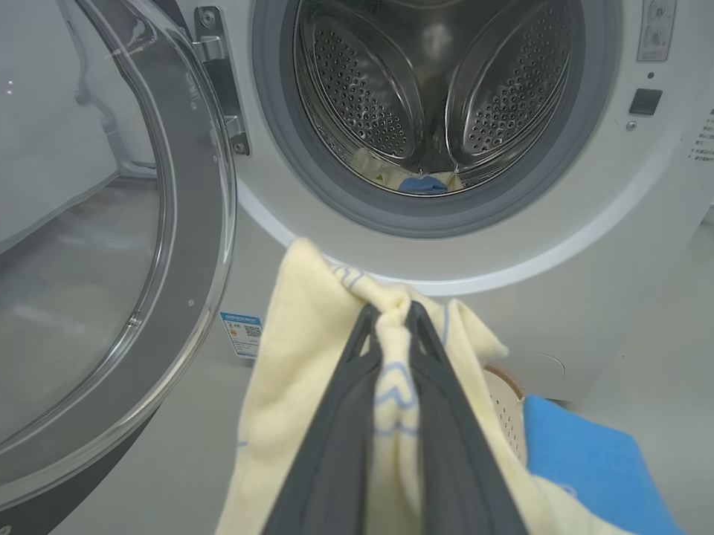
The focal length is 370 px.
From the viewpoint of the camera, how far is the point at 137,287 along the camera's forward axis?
1.054ft

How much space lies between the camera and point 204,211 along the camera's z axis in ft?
0.95

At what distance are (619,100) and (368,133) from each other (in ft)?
0.85

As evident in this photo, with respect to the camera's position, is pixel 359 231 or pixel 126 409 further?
pixel 359 231

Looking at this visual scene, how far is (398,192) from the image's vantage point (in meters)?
0.44

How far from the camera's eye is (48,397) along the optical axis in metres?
0.26

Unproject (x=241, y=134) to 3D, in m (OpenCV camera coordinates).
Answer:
(-0.124, -0.143, 0.401)

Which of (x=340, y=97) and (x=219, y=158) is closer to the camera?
(x=219, y=158)

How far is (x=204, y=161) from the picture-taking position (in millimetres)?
277

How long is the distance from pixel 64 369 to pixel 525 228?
0.44 m

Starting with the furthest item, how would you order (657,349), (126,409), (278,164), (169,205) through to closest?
(657,349), (278,164), (169,205), (126,409)

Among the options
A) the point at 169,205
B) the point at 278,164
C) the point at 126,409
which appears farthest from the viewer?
the point at 278,164

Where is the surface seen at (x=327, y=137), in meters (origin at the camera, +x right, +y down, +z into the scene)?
(-0.034, -0.152, 0.428)

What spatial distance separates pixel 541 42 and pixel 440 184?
0.17 meters

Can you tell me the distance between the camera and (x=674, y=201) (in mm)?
324

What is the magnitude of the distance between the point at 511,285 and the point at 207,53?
1.325 ft

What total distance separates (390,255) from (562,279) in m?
0.21

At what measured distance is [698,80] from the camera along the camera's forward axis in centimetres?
26.3

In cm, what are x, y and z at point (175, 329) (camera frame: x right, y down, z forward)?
(-13.1, 4.5, 27.7)

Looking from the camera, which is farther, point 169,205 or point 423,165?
point 423,165

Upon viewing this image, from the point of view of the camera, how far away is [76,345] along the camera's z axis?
0.28 m

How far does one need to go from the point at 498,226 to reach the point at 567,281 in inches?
4.25

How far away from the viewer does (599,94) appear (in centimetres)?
29.7
